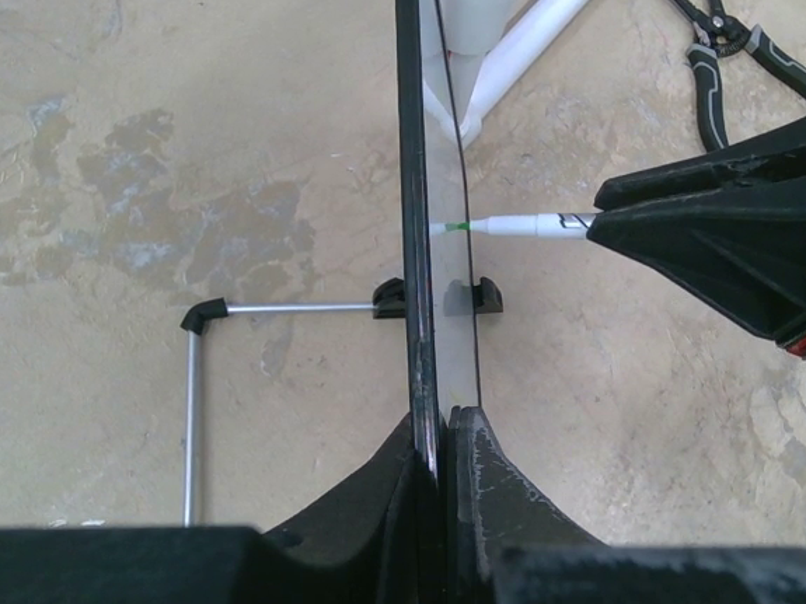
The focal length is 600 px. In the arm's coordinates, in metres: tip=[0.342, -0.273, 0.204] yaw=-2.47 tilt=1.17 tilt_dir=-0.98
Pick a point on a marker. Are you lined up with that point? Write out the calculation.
Marker: at (559, 226)
Spot straight below the gripper: (396, 472)
Gap right in the picture ≈ 0.050 m
Gap up in the picture ≈ 0.085 m
Picture right, in the arm's axes = (cos(yaw), sin(yaw)) = (cos(-2.47), sin(-2.47)) = (-0.783, -0.622)
Picture up, in the arm's axes = (-sin(yaw), cos(yaw)) = (0.622, -0.783)
Move = gap right × picture right + gap up × picture up = 0.050 × (-0.783, -0.622) + 0.085 × (0.622, -0.783) = (0.014, -0.098) m
New position = tip + move = (0.342, -0.273) + (0.014, -0.098) = (0.356, -0.371) m
Length of the move = √(0.014² + (-0.098)²) = 0.099 m
Lined up (within 0.02 m)? 0.099 ≥ 0.02, so no
